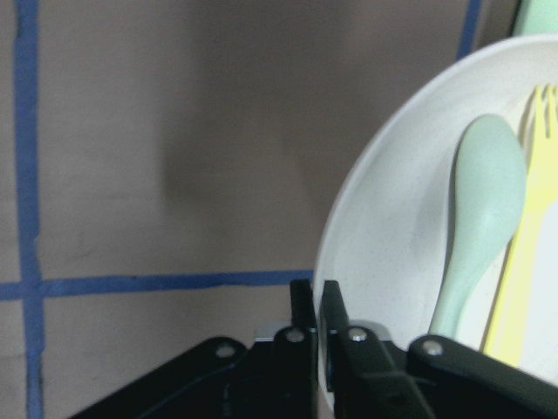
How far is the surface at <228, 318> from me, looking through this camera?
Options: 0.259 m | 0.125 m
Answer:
0.259 m
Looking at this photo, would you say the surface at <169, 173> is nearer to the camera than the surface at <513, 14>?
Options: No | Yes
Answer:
Yes
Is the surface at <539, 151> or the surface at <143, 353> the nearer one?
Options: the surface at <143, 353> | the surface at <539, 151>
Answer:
the surface at <539, 151>
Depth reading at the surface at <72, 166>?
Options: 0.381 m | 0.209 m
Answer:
0.209 m
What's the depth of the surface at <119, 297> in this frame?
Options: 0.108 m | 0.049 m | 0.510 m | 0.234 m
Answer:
0.234 m
